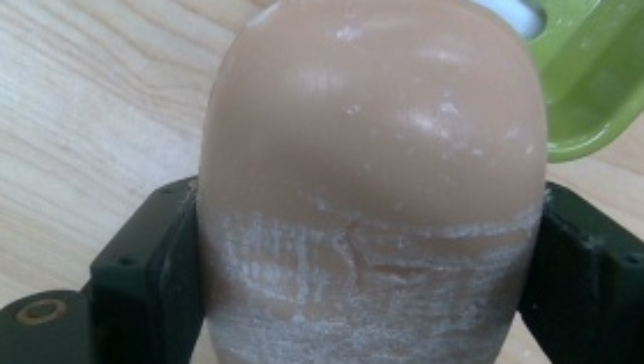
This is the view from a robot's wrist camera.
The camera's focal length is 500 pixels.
- front-most of the green soap dish @ column 590, row 46, the surface at column 7, row 187: The green soap dish @ column 590, row 46.
- front-most of the surface at column 38, row 141, the surface at column 246, row 100: The surface at column 246, row 100.
- front-most of the surface at column 259, row 36, the surface at column 563, row 42: The surface at column 259, row 36.
- depth to the surface at column 82, row 323: 63 millimeters.
- camera range to the surface at column 287, row 293: 75 millimeters.
- Distance (the green soap dish @ column 590, row 46, the surface at column 287, row 293): 121 millimeters.
- est. distance the surface at column 7, row 187 to the surface at column 82, row 323: 145 millimeters.
